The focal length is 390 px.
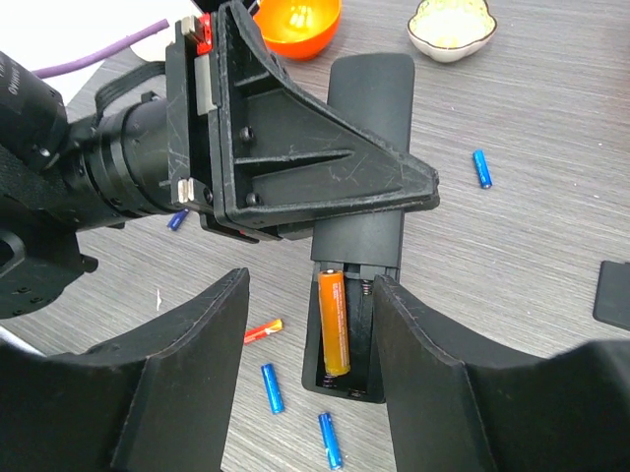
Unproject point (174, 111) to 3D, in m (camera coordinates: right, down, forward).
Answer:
(-0.059, -0.052, 0.160)

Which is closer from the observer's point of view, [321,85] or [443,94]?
[443,94]

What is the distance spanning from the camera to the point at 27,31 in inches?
21.08

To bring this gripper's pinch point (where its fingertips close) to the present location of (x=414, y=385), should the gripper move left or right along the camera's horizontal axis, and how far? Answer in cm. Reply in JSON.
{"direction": "right", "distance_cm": 2.6}

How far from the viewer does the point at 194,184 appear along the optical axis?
14.7cm

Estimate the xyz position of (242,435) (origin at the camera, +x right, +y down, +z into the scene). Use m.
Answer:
(-0.065, 0.175, 0.335)

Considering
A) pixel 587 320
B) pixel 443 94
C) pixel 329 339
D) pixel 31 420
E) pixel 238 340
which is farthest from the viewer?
pixel 443 94

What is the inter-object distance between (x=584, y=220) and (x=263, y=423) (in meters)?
0.352

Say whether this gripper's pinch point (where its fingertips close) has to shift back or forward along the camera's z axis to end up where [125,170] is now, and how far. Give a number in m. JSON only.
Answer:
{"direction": "forward", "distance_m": 0.030}

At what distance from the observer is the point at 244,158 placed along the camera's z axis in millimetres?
155

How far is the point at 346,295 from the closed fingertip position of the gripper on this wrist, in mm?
21

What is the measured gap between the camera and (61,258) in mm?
209

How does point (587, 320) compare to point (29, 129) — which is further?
point (587, 320)

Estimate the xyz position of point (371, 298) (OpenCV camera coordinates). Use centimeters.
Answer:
(2.3, 2.6, 15.8)

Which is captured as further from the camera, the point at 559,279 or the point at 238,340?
the point at 559,279

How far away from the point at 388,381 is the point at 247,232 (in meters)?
0.092

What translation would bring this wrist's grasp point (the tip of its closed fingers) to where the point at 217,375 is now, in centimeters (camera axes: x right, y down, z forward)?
(-2.5, 2.1, -4.3)

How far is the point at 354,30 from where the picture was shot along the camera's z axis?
1.706 ft

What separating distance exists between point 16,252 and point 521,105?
1.552 ft

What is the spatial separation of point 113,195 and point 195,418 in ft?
0.452

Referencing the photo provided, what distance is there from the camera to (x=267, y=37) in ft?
1.619

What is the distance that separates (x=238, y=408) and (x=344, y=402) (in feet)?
0.313

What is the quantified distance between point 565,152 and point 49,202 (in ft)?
1.467

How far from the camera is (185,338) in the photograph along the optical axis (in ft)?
0.275

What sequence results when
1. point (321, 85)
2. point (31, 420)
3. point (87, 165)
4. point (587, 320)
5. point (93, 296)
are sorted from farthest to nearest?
point (321, 85) → point (93, 296) → point (587, 320) → point (87, 165) → point (31, 420)

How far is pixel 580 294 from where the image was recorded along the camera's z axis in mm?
336

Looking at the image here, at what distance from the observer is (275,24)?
0.503 meters
